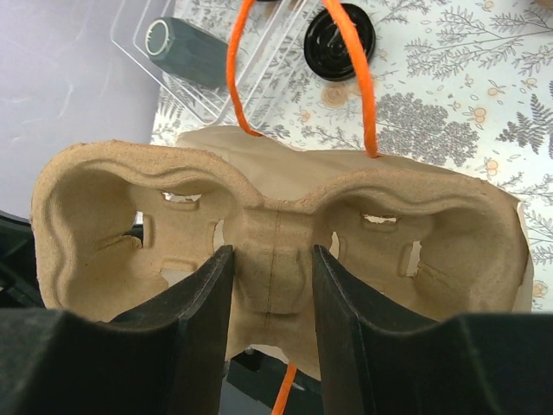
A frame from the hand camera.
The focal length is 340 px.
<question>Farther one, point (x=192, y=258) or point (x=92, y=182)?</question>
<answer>I think point (x=192, y=258).</answer>
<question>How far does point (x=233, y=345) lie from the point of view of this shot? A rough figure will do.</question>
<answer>I'd say 15 centimetres.</answer>
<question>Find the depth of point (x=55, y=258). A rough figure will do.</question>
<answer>Estimated at 15 centimetres.</answer>
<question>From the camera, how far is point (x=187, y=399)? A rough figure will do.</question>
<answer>It's about 7 centimetres away.</answer>
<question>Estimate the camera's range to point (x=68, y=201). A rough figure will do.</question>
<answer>It's about 15 centimetres away.</answer>
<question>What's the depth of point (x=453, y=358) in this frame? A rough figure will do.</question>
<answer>I'd estimate 4 centimetres.</answer>
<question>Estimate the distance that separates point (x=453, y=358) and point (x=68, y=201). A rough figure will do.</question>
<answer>Somewhere around 16 centimetres.</answer>
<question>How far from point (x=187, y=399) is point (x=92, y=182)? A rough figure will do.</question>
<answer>Straight line: 11 centimetres.</answer>
